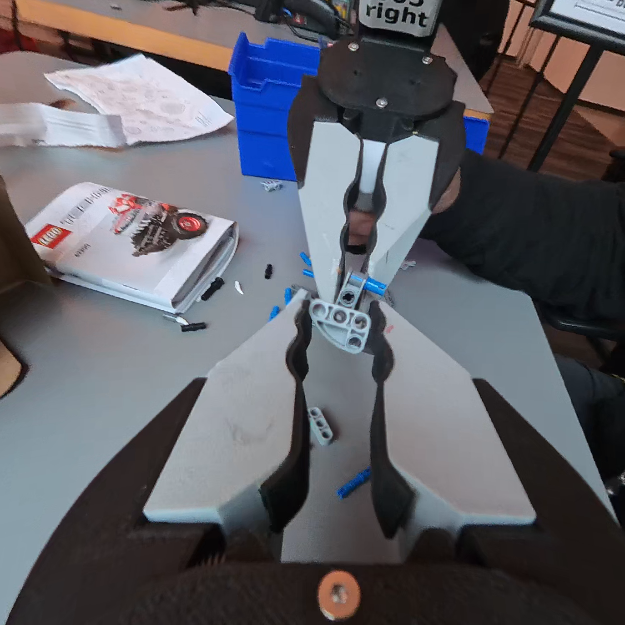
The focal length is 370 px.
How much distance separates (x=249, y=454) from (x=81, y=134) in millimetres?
480

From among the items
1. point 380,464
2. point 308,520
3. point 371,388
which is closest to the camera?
point 380,464

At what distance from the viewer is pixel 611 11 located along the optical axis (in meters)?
0.588

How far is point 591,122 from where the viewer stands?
13.546ft

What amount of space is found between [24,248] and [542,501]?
0.307m

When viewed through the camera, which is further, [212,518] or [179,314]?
[179,314]

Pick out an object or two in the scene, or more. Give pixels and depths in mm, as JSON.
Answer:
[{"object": "blue bin", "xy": [269, 111], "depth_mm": 401}, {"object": "small grey beam", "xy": [321, 425], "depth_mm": 221}, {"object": "grey table", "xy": [95, 375], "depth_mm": 231}, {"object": "thin grey beam", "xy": [350, 288], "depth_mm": 156}, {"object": "instruction booklet", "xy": [133, 243], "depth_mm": 293}, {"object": "blue pin", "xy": [352, 482], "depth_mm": 193}]

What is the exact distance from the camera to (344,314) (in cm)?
13.7

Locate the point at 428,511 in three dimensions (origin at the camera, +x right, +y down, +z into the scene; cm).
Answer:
(2.1, 3.6, 6.2)

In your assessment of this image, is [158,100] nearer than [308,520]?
No

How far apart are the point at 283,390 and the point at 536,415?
0.776 feet

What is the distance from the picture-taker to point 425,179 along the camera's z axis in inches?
7.03

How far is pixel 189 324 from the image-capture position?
0.895 ft

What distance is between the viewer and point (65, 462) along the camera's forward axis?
0.630 feet

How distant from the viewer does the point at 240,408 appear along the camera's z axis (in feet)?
0.280

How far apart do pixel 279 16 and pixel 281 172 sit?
0.578m

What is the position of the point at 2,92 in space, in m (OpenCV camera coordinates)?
(-0.391, -0.276, 0.526)

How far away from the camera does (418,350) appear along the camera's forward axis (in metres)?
0.101
